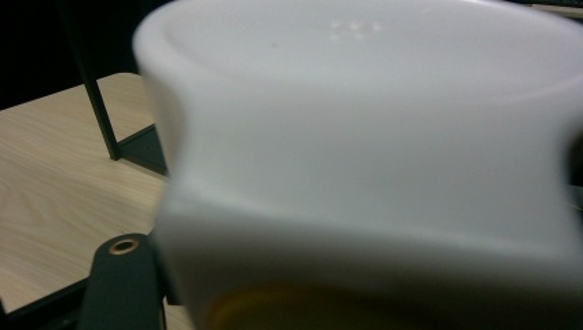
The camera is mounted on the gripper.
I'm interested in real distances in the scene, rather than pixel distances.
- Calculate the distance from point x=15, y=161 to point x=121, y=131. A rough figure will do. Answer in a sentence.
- In the real scene, point x=15, y=161 and point x=121, y=131 are separated by 12 centimeters, point to point.
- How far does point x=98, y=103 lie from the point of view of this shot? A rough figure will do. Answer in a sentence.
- Point x=98, y=103 lies at roughly 32 centimeters from the camera.
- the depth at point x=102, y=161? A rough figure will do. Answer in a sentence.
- The z-distance from the camera to point x=102, y=161 is 35 centimeters.
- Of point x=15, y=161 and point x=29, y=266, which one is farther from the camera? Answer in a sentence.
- Of point x=29, y=266 and point x=15, y=161, the camera is farther from point x=15, y=161.
